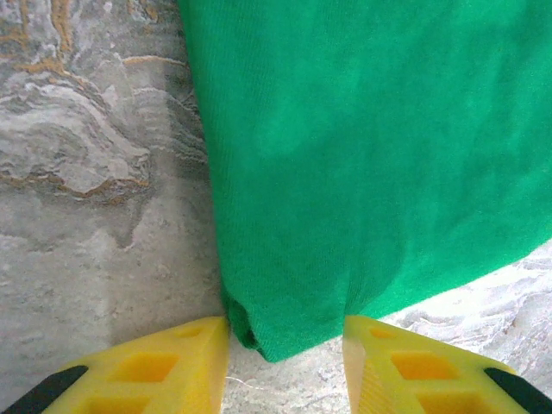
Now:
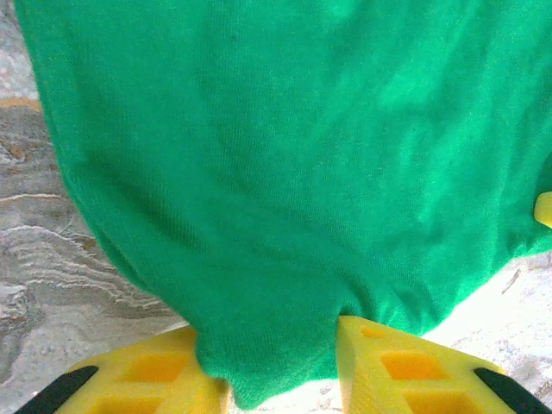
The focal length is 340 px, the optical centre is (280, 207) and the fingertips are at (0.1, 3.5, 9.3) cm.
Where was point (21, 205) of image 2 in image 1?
[151, 66]
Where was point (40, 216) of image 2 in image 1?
[167, 81]
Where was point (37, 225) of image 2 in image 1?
[163, 89]
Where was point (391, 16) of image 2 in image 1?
out of view
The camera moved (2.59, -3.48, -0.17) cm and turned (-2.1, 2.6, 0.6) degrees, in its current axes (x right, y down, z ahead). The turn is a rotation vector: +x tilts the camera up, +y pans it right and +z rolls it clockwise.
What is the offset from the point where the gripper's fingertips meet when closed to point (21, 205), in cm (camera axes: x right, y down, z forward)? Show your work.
Same point in image 1: (151, 66)
Lens distortion: small
Corrected for the turn = (151, 66) rotated by (2.1, -2.6, -0.6) degrees = (129, 50)
Parallax in y = 50 − 205 = -155 px
Pixels from centre = 50 − 207 = -157 px
Depth = (focal length × move down − pixels from centre × move ahead) / parallax = (340 × (-3.48) − (-157) × (-0.17)) / (-155) = (-1183.2 − 26.69) / (-155) = -1209.89 / (-155) = 7.8 cm
Right of the camera = (x − centre x) × depth / focal length = (21 − 280) × 7.8 / 340 = -5.9 cm
Down from the camera = (y − centre y) × depth / focal length = (205 − 207) × 7.8 / 340 = 0.0 cm
Offset = (right, down, depth) − fingertips = (-5.9, 0.0, 7.8) − (0.1, 3.5, 9.3) = (-6.0, -3.5, -1.5) cm
Between the fingers? no
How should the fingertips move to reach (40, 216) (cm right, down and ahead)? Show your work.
Same point in image 1: (167, 81)
Lens distortion: small
Corrected for the turn = (167, 81) rotated by (2.1, -2.6, -0.6) degrees = (146, 66)
Parallax in y = 66 − 216 = -150 px
Pixels from centre = 66 − 207 = -141 px
Depth = (focal length × move down − pixels from centre × move ahead) / parallax = (340 × (-3.48) − (-141) × (-0.17)) / (-150) = (-1183.2 − 23.97) / (-150) = -1207.17 / (-150) = 8.0 cm
Right of the camera = (x − centre x) × depth / focal length = (40 − 280) × 8.0 / 340 = -5.6 cm
Down from the camera = (y − centre y) × depth / focal length = (216 − 207) × 8.0 / 340 = 0.2 cm
Offset = (right, down, depth) − fingertips = (-5.6, 0.2, 8.0) − (0.1, 3.5, 9.3) = (-5.7, -3.3, -1.3) cm
Between the fingers? no
